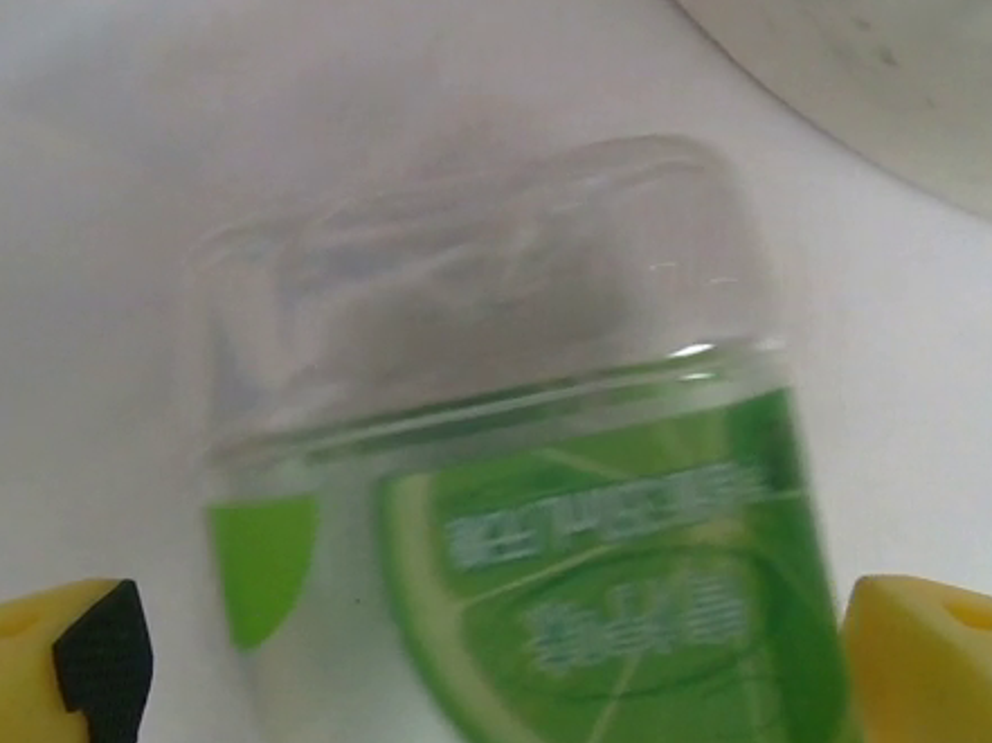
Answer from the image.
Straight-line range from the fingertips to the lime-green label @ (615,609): 2.8 centimetres.
